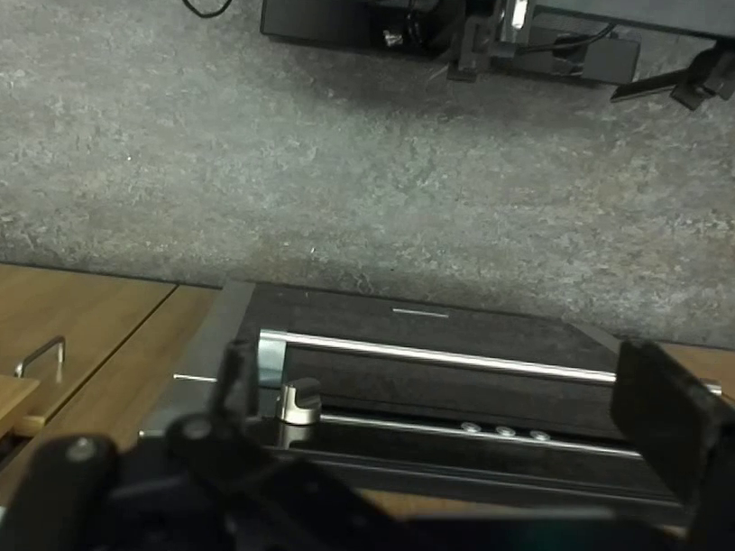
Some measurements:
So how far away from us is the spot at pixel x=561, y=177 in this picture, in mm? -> 1163 mm
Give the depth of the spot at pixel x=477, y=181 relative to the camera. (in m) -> 1.153 m
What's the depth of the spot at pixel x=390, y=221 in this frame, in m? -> 1.151 m
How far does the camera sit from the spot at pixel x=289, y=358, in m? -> 0.614 m
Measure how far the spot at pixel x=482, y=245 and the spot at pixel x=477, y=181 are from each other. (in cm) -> 11.1 cm
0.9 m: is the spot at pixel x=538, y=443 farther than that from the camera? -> No
